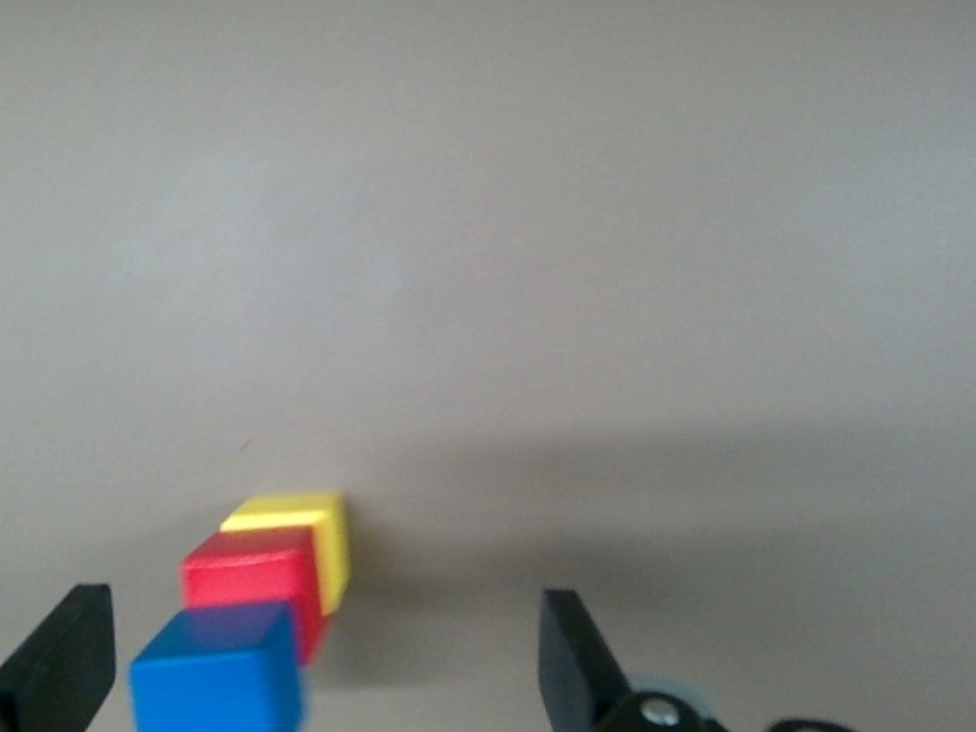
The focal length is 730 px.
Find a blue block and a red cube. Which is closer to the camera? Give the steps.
Blue block: at (217, 689), depth ~ 24.4 cm
Red cube: at (258, 565), depth ~ 29.1 cm
Comparison: 24.4 < 29.1
Closer: blue block
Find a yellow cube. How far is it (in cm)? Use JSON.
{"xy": [267, 510], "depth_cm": 35.7}
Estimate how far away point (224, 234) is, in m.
0.390
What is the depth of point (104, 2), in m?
0.392
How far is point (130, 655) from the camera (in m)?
0.399
